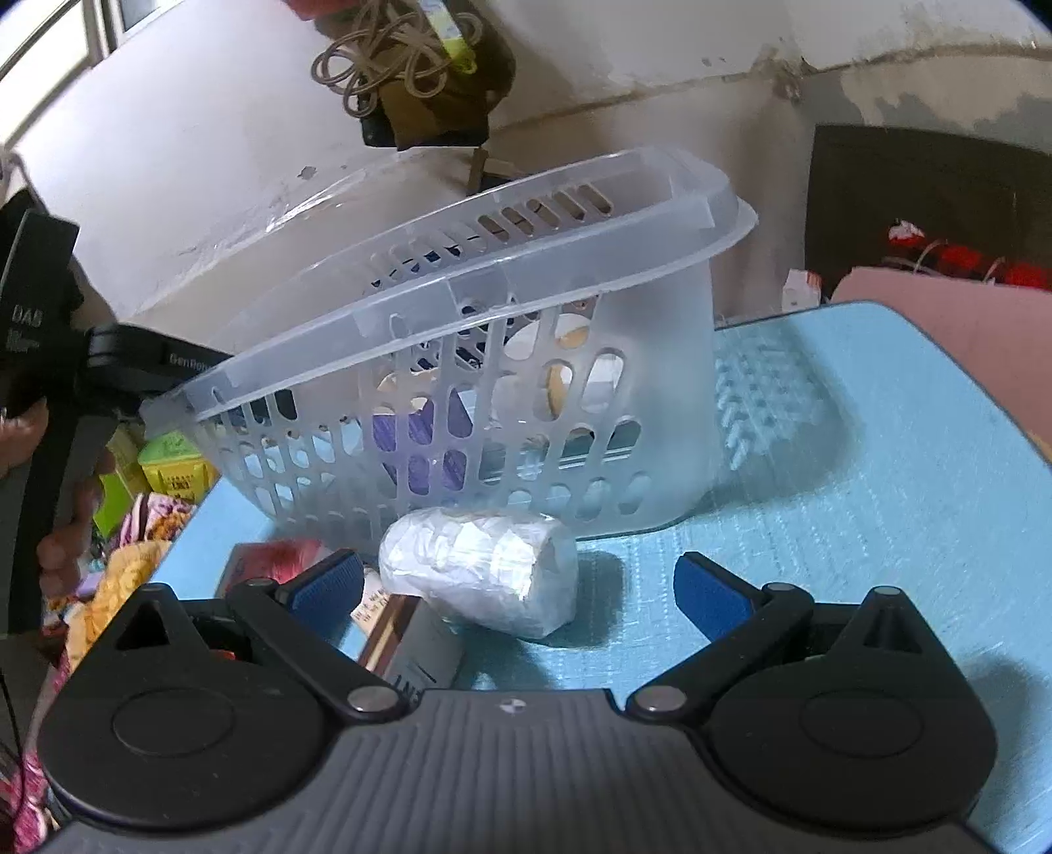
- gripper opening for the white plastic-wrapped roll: 3.8 centimeters
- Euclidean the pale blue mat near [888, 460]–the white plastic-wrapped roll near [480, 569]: 17.7 centimeters
